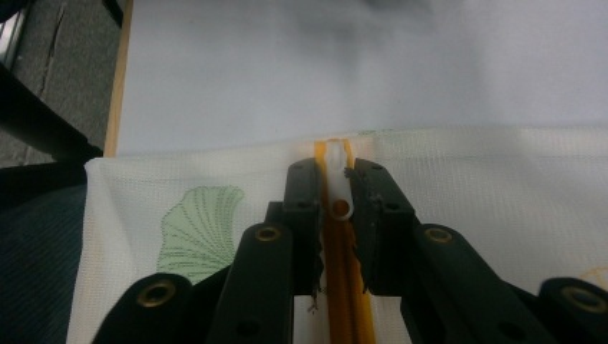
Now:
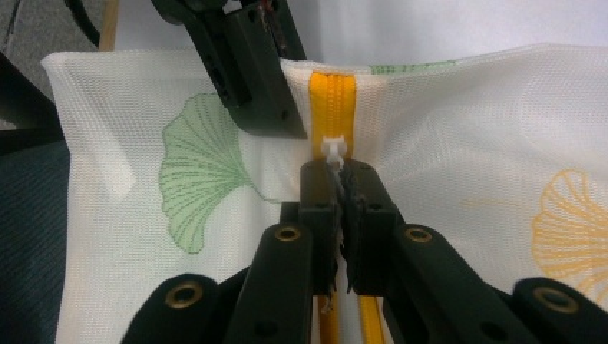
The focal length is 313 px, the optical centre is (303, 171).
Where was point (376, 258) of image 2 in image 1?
on the gripper
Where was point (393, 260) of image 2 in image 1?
on the gripper
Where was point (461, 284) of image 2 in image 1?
on the gripper
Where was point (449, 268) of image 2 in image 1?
on the gripper
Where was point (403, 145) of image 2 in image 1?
hidden
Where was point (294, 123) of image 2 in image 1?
moved
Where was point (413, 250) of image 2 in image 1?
on the gripper
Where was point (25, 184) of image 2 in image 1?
[48, 235]
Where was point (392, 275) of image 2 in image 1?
on the gripper
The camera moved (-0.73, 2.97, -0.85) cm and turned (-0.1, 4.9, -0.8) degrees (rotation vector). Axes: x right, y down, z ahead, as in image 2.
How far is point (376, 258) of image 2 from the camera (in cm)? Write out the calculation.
In image 1: it moves with the camera, so can't triangulate
Estimated depth ≈ 7.1 cm
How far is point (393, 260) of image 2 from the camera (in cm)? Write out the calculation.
In image 1: it moves with the camera, so can't triangulate
Estimated depth ≈ 6.7 cm
